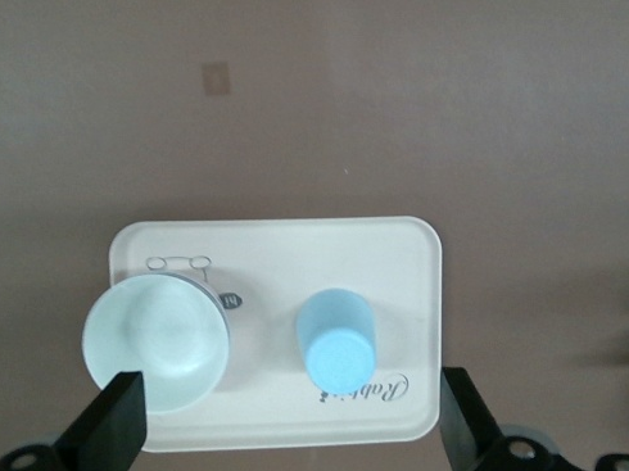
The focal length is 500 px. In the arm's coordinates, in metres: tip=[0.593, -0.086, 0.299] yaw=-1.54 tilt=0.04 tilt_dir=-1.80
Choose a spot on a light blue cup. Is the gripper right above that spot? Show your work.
Light blue cup: pixel (335, 320)
Where the gripper would land: (303, 225)
Error right in the picture ~ 0.026 m
Error up in the picture ~ -0.069 m
Picture right, in the arm's axes = (cos(yaw), sin(yaw)) = (cos(-1.54), sin(-1.54)) = (0.031, -1.000)
Picture up, in the arm's axes = (-sin(yaw), cos(yaw)) = (1.000, 0.031)
Move = error right * picture right + error up * picture up = 0.026 * (0.031, -1.000) + (-0.069) * (1.000, 0.031) = (-0.068, -0.028) m
Goal = tip + move = (0.593, -0.086) + (-0.068, -0.028) = (0.525, -0.114) m
Length of the move = sqrt((-0.068)**2 + (-0.028)**2) = 0.074 m
Lined up (within 0.02 m)? 0.074 >= 0.02, so no
